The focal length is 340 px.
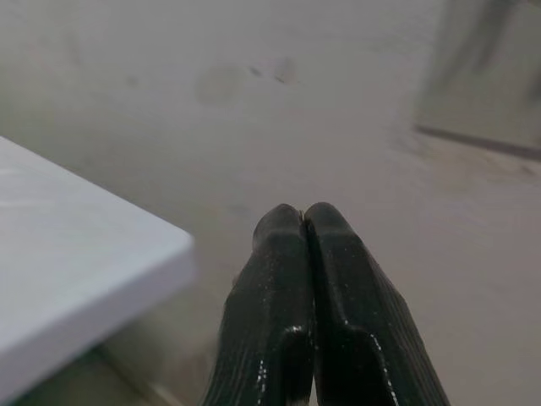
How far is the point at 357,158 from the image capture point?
13.87 inches

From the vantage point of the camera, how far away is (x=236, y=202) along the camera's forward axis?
0.480 metres

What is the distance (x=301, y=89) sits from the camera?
14.39 inches

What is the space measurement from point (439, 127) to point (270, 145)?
188 mm

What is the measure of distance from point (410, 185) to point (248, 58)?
0.227m

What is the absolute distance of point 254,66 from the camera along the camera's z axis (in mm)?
392

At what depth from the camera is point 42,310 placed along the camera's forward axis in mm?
253

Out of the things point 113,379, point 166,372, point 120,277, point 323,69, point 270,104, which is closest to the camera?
point 120,277

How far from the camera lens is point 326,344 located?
6.1cm

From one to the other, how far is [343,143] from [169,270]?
0.717 feet

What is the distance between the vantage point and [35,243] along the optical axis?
12.76 inches

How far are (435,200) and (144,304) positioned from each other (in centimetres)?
29.2

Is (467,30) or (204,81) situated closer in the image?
(467,30)

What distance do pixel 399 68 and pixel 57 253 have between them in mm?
348

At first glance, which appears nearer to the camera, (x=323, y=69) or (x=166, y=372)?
(x=323, y=69)

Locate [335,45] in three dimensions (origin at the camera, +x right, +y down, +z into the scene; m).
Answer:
(0.063, -0.148, 0.328)

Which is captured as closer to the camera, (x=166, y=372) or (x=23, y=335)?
(x=23, y=335)

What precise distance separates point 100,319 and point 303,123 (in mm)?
274

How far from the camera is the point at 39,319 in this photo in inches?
9.87

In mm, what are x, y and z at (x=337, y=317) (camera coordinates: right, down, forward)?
(12, 20, 59)

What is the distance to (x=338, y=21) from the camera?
0.319 m

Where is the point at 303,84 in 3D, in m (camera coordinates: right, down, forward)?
(0.036, -0.122, 0.362)

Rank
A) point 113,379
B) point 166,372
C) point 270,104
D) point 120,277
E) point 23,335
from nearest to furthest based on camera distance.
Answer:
1. point 23,335
2. point 120,277
3. point 270,104
4. point 166,372
5. point 113,379
